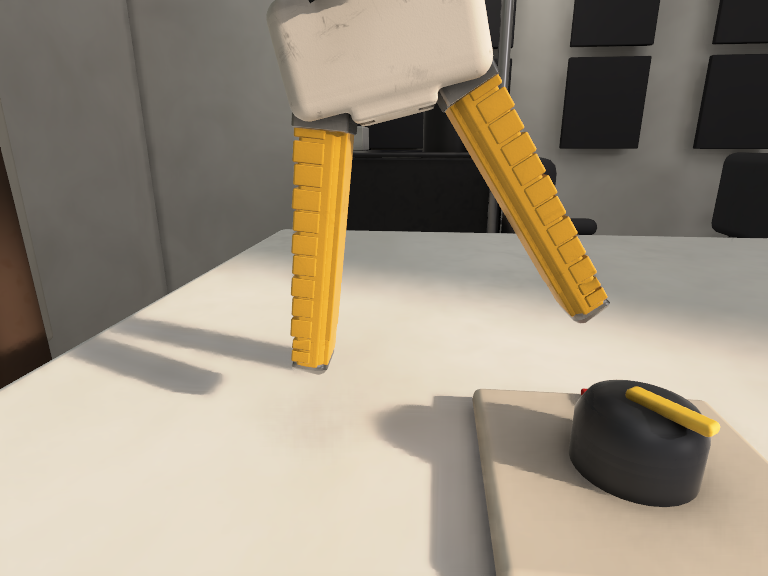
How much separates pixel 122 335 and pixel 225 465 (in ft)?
0.69

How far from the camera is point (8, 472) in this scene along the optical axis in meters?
0.22

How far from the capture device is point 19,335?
895 millimetres

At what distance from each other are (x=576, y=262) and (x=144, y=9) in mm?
2563

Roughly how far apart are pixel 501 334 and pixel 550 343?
0.125 ft

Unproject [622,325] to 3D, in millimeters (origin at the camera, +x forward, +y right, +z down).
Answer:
(401, 202, 32)

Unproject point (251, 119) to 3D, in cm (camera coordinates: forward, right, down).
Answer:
(222.4, -62.2, -79.1)

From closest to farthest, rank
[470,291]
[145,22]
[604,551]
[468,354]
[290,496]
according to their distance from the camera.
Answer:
1. [604,551]
2. [290,496]
3. [468,354]
4. [470,291]
5. [145,22]

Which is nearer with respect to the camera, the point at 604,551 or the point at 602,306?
the point at 604,551

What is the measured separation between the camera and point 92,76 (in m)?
1.94

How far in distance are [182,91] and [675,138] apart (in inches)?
87.91

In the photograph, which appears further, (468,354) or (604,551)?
(468,354)

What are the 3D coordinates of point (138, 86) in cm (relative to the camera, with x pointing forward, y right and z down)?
(223.5, -115.8, -95.1)

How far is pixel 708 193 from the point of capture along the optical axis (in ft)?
6.91

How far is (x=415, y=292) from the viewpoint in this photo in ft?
1.61

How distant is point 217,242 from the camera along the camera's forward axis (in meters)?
2.42

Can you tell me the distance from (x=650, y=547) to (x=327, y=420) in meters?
0.16

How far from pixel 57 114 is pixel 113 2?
0.65m

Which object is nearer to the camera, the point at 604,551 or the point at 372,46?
the point at 604,551

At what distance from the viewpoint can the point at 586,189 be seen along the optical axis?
2157 millimetres

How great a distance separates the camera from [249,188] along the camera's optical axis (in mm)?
2322

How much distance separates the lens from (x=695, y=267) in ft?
1.92

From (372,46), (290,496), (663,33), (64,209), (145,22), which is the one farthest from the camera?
(145,22)
